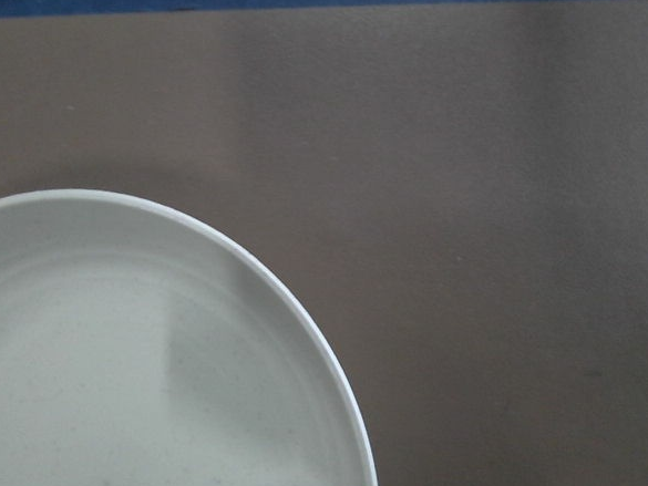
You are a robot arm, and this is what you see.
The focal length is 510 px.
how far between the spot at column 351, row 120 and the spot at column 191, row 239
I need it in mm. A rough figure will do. 72 mm
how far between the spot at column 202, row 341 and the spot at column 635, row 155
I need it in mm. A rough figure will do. 168 mm
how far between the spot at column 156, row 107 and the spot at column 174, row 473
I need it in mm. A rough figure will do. 133 mm
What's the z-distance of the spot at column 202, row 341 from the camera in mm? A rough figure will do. 183 mm
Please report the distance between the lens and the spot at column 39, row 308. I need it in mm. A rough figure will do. 186 mm
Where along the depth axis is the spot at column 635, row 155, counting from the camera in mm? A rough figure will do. 181 mm
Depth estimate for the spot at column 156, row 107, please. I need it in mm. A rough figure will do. 193 mm
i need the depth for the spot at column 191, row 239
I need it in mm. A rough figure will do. 177 mm
